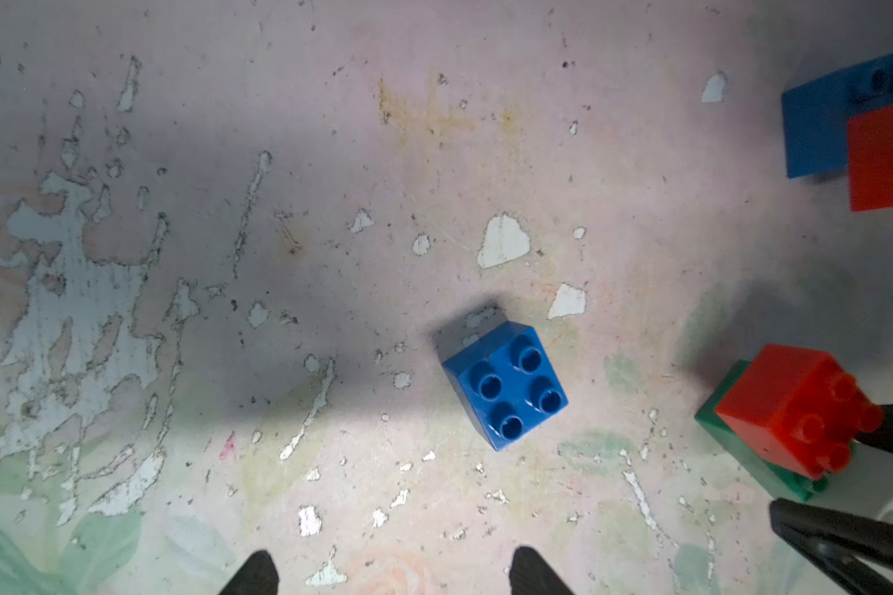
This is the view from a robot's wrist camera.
fingertip proximity the red lego brick @ x=796, y=407 or the blue brick @ x=505, y=383 = blue brick
